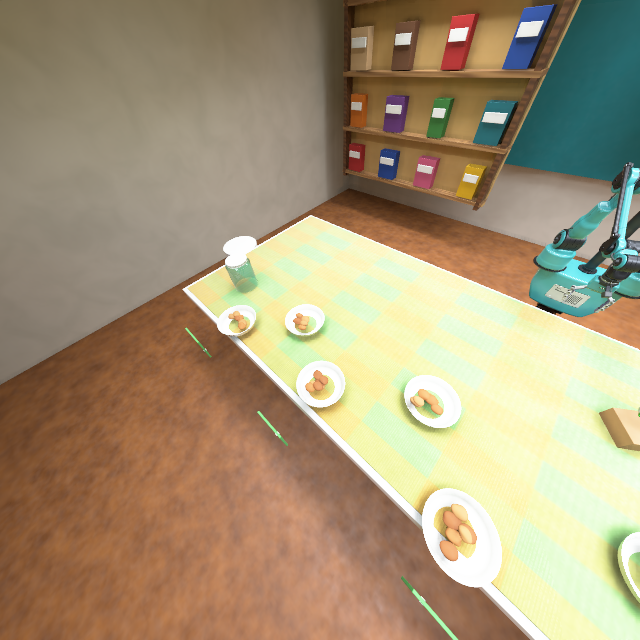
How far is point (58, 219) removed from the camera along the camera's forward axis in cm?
208.1

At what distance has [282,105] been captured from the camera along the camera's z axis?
297.4 cm

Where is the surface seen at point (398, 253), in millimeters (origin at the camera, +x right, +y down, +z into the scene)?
(668, -566, 1967)

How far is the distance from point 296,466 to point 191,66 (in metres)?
3.69

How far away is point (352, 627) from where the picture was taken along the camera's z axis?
1.24m

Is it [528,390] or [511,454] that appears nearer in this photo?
[511,454]

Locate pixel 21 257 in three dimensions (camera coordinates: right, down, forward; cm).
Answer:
(-262.9, -55.0, 203.6)

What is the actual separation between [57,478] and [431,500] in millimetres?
2673

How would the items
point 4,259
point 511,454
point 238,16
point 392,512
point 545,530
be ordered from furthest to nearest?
point 238,16, point 4,259, point 392,512, point 511,454, point 545,530

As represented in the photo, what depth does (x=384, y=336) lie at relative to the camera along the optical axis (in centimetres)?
145.1

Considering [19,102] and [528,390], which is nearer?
[528,390]

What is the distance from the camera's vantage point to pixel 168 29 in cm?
199.0

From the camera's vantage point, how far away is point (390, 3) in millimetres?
2315

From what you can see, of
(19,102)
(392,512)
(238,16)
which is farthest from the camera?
(238,16)

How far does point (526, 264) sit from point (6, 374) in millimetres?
5961

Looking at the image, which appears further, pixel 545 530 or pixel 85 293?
pixel 85 293

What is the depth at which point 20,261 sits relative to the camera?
6.705 ft

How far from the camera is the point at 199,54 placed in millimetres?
2201

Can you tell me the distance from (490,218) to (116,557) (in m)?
5.17

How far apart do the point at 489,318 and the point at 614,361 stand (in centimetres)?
60.1

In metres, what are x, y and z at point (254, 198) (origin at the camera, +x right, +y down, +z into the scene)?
(-0.945, -1.753, 3.336)

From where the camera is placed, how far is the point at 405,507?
3.089ft

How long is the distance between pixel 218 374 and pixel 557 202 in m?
4.35
